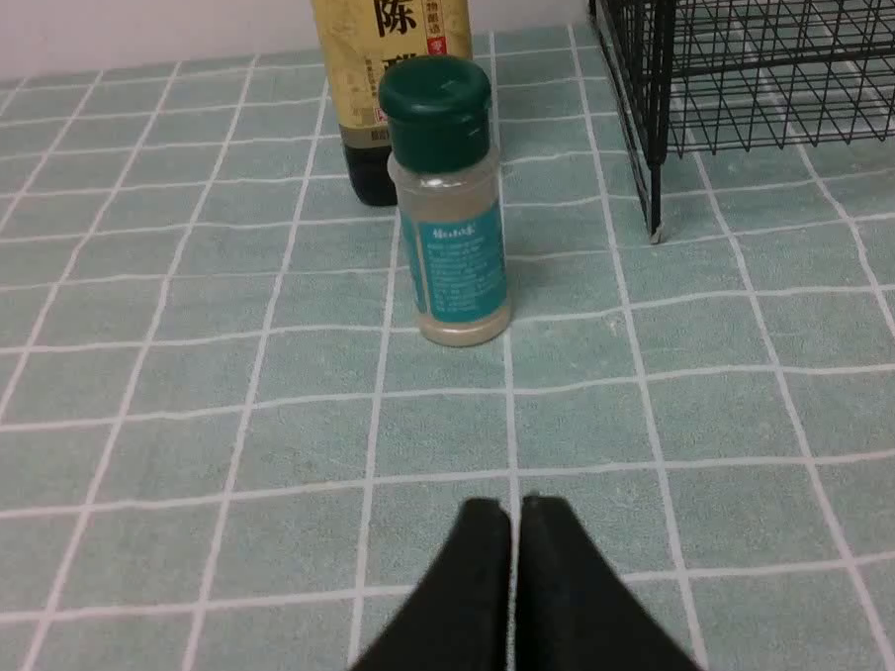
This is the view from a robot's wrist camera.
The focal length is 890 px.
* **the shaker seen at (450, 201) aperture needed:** 3.5 centimetres.
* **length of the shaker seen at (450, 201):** 10.8 centimetres.
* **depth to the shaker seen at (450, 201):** 29.9 centimetres.
